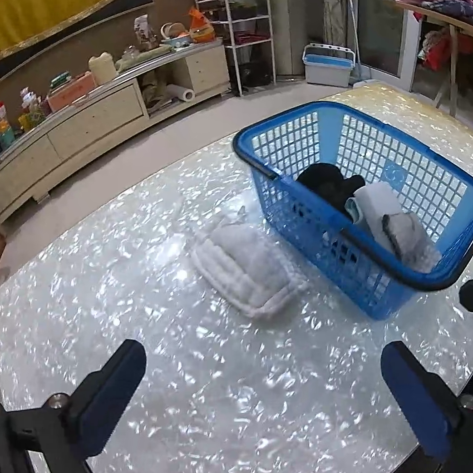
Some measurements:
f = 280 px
please estimate depth for the white cloth at <245, 265>
Measure in cm. Roughly is fine. Write numbers in words.
thirty-three centimetres
Across, is the white cloth at <245, 265> bigger than 18 centimetres?
no
Checking: how far is the blue basket from my camera right now in cm? Roughly is fine. Write numbers in words.
thirty-four centimetres
